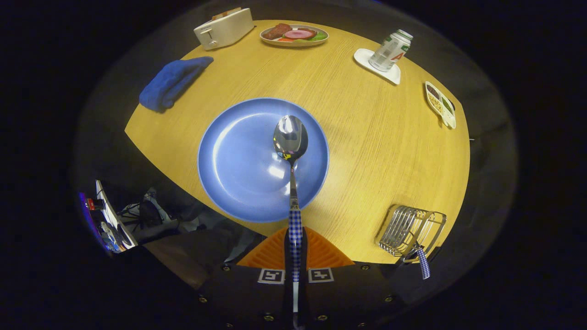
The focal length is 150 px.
- I need to know: is the round blue plate @ (x=238, y=156) over 10 centimetres from the camera?
- Yes.
- From where this photo was taken, how far away is the shiny metal spoon @ (x=290, y=137)? No need to be exact. Don't use digits.
- Eighteen centimetres.
- If you stretched a string from the surface at (x=331, y=179) straight to the shiny metal spoon @ (x=290, y=137), how long would it be? No need to be exact. Don't use digits.
- Eleven centimetres.
- Could you check which is nearer to the camera, the surface at (x=322, y=265) or the surface at (x=271, y=208)?
- The surface at (x=322, y=265).
